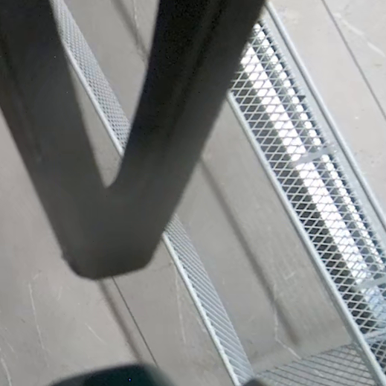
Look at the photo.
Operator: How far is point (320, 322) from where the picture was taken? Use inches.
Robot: about 21.5 inches
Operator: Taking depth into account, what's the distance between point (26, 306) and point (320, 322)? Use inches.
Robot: about 10.8 inches
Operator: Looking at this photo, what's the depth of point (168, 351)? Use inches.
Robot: about 21.1 inches
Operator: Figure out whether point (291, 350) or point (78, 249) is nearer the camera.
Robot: point (78, 249)
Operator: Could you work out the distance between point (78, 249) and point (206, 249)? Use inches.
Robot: about 18.0 inches
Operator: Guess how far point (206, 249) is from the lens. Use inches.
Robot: about 21.0 inches
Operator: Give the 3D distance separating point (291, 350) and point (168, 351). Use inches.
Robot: about 4.2 inches
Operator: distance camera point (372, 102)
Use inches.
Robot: about 21.1 inches
